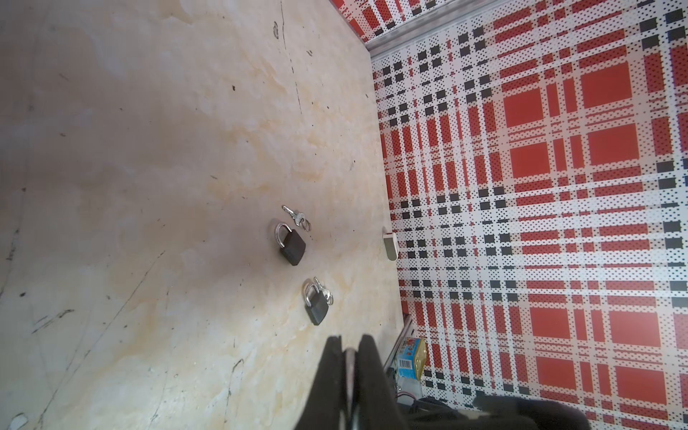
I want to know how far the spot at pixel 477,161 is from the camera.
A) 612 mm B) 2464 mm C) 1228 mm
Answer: A)
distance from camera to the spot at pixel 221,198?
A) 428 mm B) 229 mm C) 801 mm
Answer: B)
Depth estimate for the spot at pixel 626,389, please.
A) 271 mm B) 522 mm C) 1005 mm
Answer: B)
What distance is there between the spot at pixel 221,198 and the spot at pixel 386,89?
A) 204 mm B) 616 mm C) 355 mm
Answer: B)
